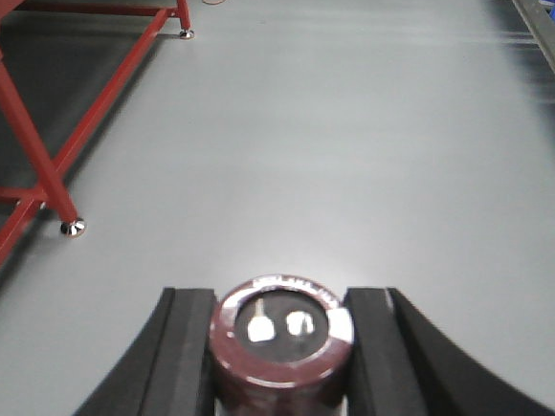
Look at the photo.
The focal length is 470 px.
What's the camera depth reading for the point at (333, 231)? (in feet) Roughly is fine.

5

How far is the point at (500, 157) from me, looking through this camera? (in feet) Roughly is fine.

6

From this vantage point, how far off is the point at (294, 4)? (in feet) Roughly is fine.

9

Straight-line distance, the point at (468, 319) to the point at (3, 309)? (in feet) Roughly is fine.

4

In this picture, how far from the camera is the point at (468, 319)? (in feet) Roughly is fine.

4

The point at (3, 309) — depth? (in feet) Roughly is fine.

4

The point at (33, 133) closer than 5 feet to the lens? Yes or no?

Yes.

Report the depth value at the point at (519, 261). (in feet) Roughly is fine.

5

